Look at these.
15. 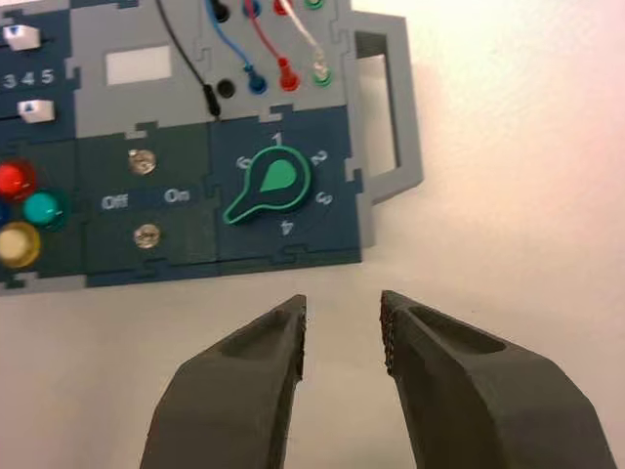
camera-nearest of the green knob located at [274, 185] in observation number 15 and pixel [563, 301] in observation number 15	green knob located at [274, 185] in observation number 15
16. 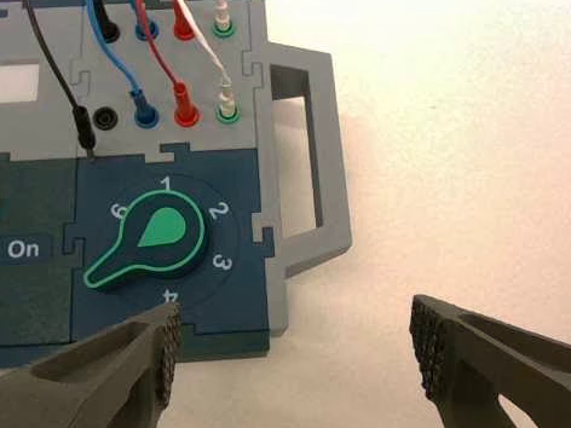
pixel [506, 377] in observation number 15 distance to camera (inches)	3.0
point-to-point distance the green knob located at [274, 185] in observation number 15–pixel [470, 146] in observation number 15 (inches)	7.0
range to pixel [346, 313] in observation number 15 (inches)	13.6
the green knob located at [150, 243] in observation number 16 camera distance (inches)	9.7
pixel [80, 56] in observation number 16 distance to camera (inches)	11.7
